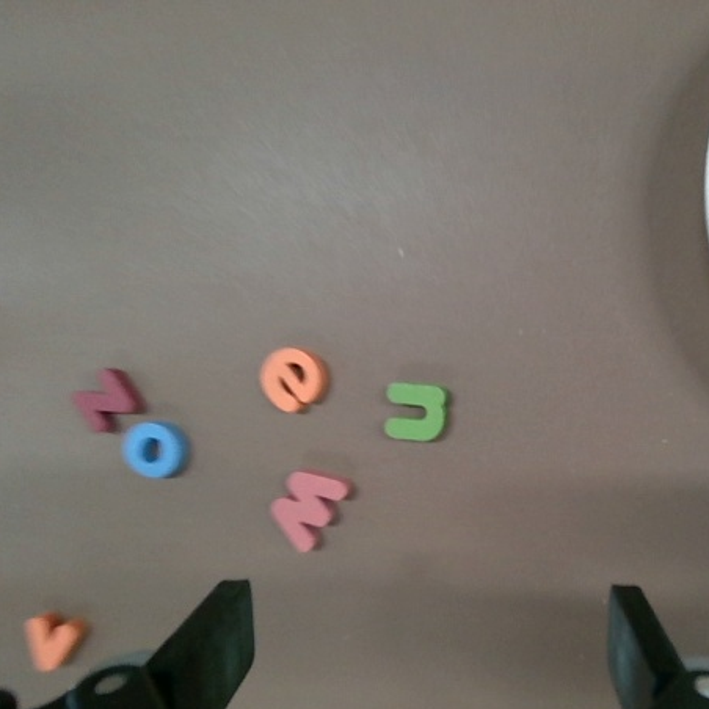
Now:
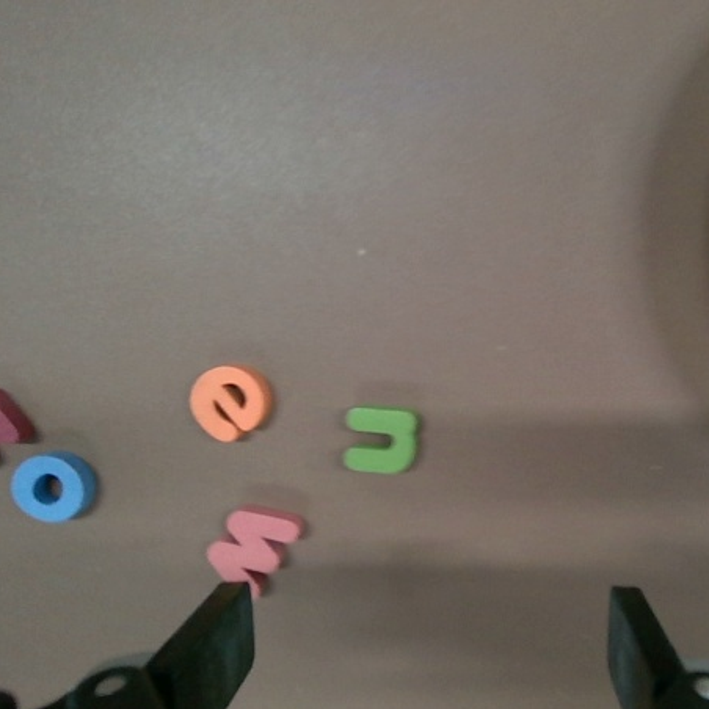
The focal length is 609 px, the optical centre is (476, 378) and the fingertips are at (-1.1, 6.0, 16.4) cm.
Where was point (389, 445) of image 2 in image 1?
[423, 416]
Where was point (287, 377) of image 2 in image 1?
[340, 357]
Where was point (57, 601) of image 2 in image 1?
[154, 546]
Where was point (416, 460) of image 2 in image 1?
[446, 429]
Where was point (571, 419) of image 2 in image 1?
[584, 395]
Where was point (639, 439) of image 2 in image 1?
[647, 414]
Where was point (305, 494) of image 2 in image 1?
[352, 459]
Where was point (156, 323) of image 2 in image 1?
[236, 314]
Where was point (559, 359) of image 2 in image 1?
[572, 342]
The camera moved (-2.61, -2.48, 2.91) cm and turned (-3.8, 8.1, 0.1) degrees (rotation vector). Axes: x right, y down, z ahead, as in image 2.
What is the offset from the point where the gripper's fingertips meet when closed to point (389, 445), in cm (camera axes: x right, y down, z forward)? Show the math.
In image 1: (423, 416)
Lens distortion: small
Corrected for the turn = (423, 416) rotated by (3.8, -8.1, -0.1) degrees = (335, 376)
Parallax in y = 376 − 445 = -69 px
Pixels from centre = 376 − 378 = -2 px
Depth = (focal length × move down − pixels from centre × move ahead) ÷ parallax = (609 × (-2.48) − (-2) × 2.91) ÷ (-69) = (-1510.32 − (-5.82)) ÷ (-69) = -1504.5 ÷ (-69) = 21.8 cm
Right of the camera = (x − centre x) × depth ÷ focal length = (389 − 476) × 21.8 ÷ 609 = -3.1 cm
Down from the camera = (y − centre y) × depth ÷ focal length = (445 − 378) × 21.8 ÷ 609 = 2.4 cm
Offset = (right, down, depth) − fingertips = (-3.1, 2.4, 21.8) − (-1.1, 6.0, 16.4) = (-2.0, -3.6, 5.4) cm
If I closed now, would that point be between the fingertips? no
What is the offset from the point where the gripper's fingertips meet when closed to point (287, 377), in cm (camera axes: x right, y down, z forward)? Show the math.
In image 1: (340, 357)
Lens distortion: small
Corrected for the turn = (340, 357) rotated by (3.8, -8.1, -0.1) degrees = (245, 315)
Parallax in y = 315 − 377 = -62 px
Pixels from centre = 315 − 378 = -63 px
Depth = (focal length × move down − pixels from centre × move ahead) ÷ parallax = (609 × (-2.48) − (-63) × 2.91) ÷ (-62) = (-1510.32 − (-183.33)) ÷ (-62) = -1326.99 ÷ (-62) = 21.4 cm
Right of the camera = (x − centre x) × depth ÷ focal length = (287 − 476) × 21.4 ÷ 609 = -6.6 cm
Down from the camera = (y − centre y) × depth ÷ focal length = (377 − 378) × 21.4 ÷ 609 = 0.0 cm
Offset = (right, down, depth) − fingertips = (-6.6, 0.0, 21.4) − (-1.1, 6.0, 16.4) = (-5.5, -6.0, 5.0) cm
If I closed now, would that point be between the fingertips? no
